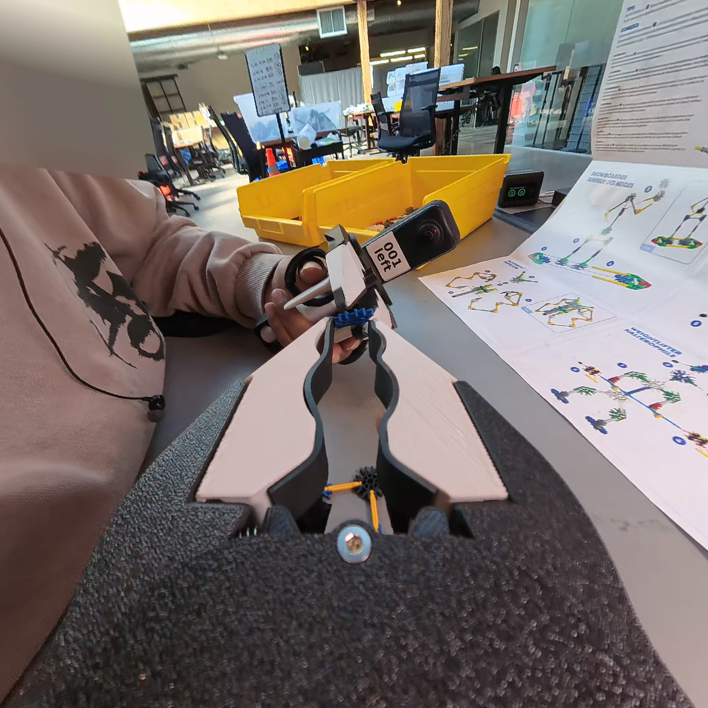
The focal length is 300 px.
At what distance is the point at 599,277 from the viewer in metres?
0.34

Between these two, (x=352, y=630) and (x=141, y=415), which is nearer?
(x=352, y=630)

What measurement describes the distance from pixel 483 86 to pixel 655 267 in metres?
3.52

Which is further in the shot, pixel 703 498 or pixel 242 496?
pixel 703 498

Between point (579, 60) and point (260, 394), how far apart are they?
6023mm

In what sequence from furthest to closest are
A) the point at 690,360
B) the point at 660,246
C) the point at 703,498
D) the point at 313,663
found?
the point at 660,246, the point at 690,360, the point at 703,498, the point at 313,663

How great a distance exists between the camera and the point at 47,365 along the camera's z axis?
0.639 feet

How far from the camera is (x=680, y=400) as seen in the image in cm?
22.1

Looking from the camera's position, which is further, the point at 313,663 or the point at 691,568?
the point at 691,568

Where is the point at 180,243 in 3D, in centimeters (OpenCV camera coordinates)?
(-19.9, -12.7, 34.1)

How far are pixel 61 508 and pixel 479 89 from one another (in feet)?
13.06

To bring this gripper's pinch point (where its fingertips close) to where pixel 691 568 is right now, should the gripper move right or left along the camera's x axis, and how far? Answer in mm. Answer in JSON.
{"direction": "right", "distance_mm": 168}

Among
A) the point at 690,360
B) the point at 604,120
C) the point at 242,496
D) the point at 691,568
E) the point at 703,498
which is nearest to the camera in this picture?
the point at 242,496

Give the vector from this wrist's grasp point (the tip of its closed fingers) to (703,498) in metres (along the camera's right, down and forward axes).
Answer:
(0.201, 0.097, 0.018)

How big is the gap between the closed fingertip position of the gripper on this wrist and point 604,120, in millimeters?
435

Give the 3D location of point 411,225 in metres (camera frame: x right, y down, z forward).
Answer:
(0.051, -0.114, 0.263)

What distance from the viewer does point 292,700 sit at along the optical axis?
1.45 inches

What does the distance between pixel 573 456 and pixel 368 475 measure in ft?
0.45

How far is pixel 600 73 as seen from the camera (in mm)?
3646

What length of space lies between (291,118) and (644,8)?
2.89 metres

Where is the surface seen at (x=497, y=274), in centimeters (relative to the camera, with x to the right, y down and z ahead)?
(19.6, -10.9, 40.5)

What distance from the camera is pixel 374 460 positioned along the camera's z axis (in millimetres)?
215

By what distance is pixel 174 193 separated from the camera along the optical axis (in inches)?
161.66

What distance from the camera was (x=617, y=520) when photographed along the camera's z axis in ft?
0.55

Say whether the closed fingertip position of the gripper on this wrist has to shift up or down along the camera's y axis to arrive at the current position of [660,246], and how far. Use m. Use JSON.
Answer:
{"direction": "up", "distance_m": 0.096}

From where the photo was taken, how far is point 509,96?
2.66m

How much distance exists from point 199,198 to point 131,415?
5.13 m
